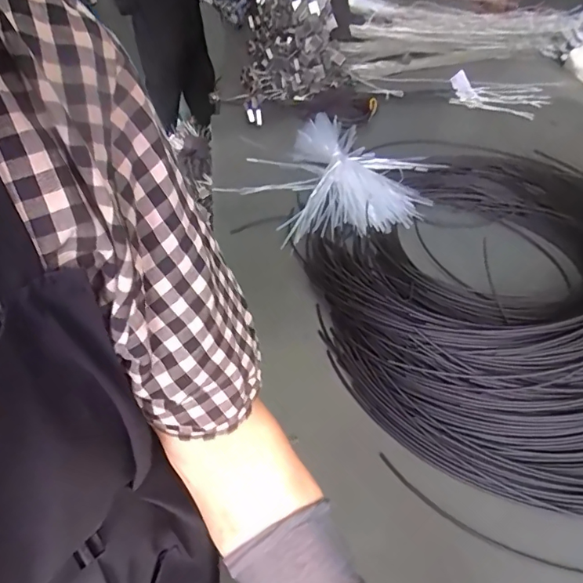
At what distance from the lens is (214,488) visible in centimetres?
33.8

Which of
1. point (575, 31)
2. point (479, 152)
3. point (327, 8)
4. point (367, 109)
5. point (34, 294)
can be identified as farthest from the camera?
point (575, 31)

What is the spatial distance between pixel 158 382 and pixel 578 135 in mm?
1145

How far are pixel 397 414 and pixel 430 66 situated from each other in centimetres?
113.3

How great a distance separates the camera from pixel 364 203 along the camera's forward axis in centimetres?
85.1

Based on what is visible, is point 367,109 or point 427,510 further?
point 367,109

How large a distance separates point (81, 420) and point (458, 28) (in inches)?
66.60

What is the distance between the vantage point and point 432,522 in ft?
1.674

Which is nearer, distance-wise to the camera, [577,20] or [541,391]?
[541,391]

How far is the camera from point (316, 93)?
1.217 m

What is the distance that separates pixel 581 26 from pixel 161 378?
2.006 meters

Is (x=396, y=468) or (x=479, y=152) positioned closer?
(x=396, y=468)

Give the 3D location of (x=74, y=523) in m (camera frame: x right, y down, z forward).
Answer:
(-0.113, 0.121, 0.250)

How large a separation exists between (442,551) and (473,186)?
656mm

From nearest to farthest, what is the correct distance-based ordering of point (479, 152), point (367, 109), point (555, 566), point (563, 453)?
point (555, 566), point (563, 453), point (479, 152), point (367, 109)

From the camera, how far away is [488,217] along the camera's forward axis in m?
0.876

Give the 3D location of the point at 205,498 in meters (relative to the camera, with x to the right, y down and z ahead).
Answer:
(-0.061, 0.148, 0.342)

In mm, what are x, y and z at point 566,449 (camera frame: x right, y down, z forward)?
(311, 179, 542)

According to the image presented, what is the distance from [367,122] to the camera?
1.195 metres

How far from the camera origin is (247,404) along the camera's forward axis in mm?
329

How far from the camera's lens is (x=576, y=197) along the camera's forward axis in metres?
0.841

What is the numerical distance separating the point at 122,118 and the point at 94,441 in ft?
0.521

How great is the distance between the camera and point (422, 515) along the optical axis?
51.6 cm
